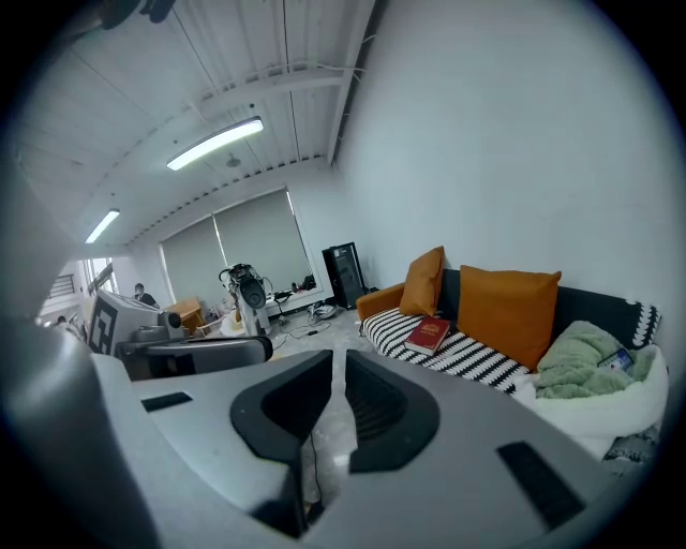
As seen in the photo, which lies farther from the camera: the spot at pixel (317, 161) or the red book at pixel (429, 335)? The spot at pixel (317, 161)
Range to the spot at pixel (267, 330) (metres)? 2.481 metres
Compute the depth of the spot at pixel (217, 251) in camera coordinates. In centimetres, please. 298.1 centimetres
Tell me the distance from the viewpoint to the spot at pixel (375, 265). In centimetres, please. 254.5 centimetres
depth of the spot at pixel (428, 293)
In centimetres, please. 98.0 centimetres
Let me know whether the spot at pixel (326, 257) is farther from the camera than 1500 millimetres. Yep
